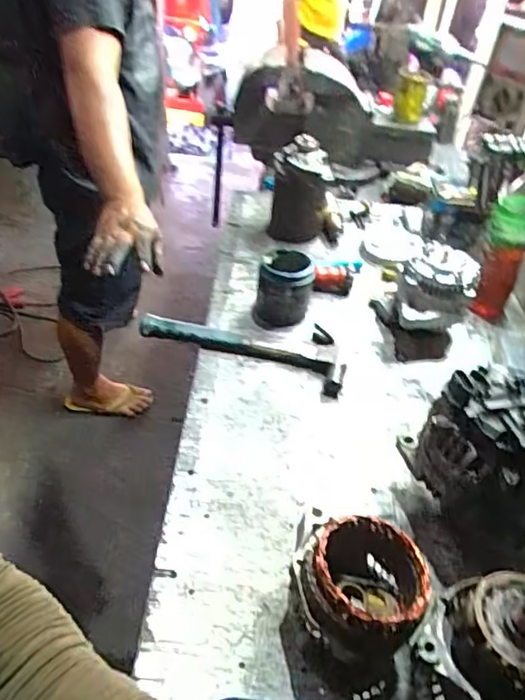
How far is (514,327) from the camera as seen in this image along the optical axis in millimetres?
989

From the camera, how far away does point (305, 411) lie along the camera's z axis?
80.3 cm

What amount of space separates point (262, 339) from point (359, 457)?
10.11 inches

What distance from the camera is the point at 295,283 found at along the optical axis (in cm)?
90.9

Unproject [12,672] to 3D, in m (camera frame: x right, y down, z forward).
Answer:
(-0.147, 0.190, 0.329)

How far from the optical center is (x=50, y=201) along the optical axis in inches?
56.38

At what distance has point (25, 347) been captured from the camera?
220.4cm

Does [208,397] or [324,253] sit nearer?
[208,397]

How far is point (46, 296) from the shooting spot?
231.4 cm

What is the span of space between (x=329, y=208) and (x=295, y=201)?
73mm

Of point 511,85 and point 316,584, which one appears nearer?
point 316,584

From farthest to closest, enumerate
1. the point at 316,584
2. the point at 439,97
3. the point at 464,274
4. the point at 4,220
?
the point at 4,220 > the point at 439,97 > the point at 464,274 > the point at 316,584

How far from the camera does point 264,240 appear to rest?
1.263 m

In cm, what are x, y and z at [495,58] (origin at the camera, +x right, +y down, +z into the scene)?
(42.4, -53.0, 101.4)

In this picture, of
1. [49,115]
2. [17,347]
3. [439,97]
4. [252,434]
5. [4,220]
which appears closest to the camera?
[252,434]

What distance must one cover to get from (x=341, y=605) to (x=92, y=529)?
1.498m

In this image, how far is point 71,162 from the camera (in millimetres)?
1261

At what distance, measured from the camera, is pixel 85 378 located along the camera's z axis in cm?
184.5

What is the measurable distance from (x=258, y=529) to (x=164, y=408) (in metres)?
1.368

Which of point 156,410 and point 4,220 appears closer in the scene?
point 156,410

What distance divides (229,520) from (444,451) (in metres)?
0.259

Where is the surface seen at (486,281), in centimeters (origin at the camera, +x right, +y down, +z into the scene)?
(42.2, -12.9, 104.9)

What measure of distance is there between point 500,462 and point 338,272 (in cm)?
54.1
